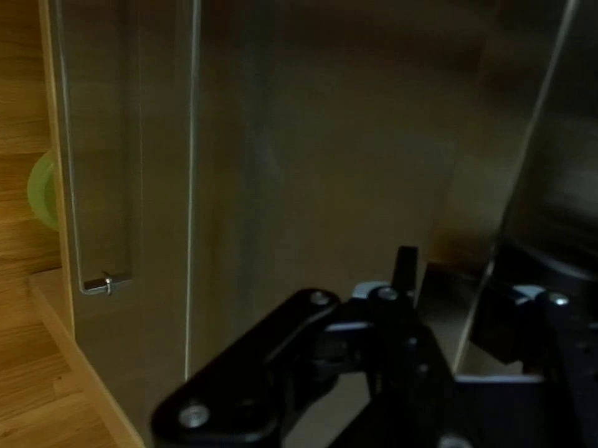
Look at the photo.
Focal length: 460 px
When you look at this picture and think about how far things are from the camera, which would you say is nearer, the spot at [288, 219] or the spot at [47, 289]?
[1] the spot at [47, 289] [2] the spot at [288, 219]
[2] the spot at [288, 219]
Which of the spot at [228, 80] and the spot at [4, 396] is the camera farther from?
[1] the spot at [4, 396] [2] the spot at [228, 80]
[1] the spot at [4, 396]
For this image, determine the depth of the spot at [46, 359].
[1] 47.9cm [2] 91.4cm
[2] 91.4cm
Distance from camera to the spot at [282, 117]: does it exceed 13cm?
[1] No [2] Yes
[2] Yes
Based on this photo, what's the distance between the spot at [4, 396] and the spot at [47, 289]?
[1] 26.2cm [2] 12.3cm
[1] 26.2cm
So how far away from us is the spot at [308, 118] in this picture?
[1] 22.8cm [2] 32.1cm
[1] 22.8cm
